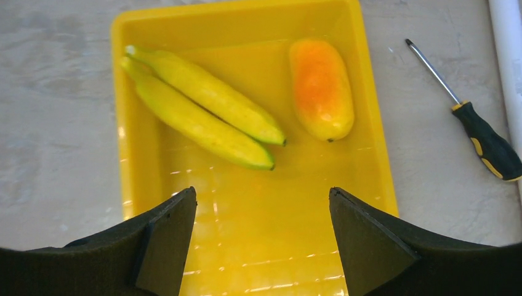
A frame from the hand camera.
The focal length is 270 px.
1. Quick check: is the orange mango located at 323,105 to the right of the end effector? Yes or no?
Yes
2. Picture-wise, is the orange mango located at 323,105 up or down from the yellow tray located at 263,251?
Up
